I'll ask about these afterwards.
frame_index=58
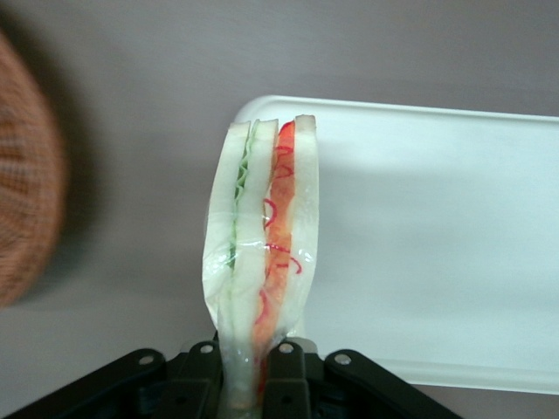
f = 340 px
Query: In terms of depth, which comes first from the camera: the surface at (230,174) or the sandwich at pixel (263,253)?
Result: I'd say the sandwich at pixel (263,253).
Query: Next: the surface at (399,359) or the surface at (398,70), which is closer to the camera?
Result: The surface at (398,70), it seems.
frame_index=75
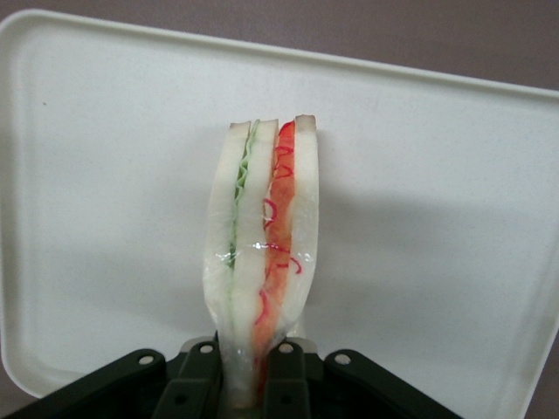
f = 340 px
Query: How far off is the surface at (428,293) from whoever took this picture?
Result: The camera is 23.2 cm from the surface at (428,293).
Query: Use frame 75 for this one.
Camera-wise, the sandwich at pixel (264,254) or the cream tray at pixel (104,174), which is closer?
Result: Closer: the sandwich
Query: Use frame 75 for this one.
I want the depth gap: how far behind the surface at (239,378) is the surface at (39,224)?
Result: Looks like 11.9 cm.
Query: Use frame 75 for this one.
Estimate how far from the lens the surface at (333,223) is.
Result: The camera is 22.3 cm from the surface at (333,223).
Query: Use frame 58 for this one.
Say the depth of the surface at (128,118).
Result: About 28.4 cm.
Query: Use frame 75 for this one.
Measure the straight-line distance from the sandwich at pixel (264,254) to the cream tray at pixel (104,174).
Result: Looks like 15.1 cm.
